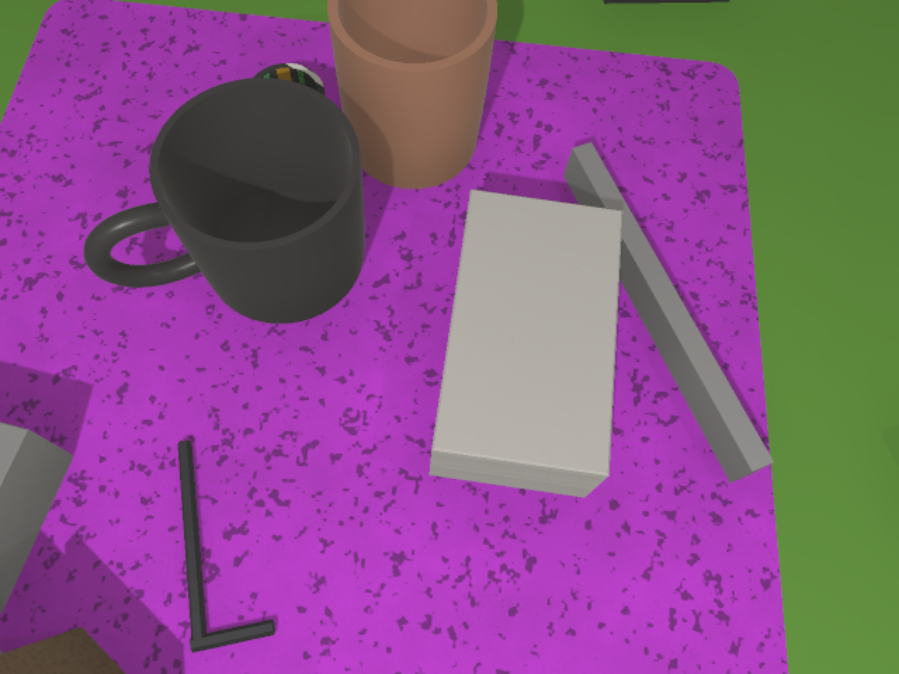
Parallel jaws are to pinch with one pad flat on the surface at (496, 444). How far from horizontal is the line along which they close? 90°
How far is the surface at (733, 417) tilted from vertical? 90°
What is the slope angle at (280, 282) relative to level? 88°
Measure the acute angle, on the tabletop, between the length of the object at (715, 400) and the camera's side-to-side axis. 68°
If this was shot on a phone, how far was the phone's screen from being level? 23°
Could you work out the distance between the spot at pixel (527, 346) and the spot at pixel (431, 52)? 6.7in
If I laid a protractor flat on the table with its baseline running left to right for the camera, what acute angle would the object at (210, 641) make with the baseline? 78°
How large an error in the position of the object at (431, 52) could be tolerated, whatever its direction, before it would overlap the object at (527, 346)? 1.3in
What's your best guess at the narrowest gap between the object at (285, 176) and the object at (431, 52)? 0.7in
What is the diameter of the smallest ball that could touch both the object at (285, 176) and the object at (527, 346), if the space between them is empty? 1.7in
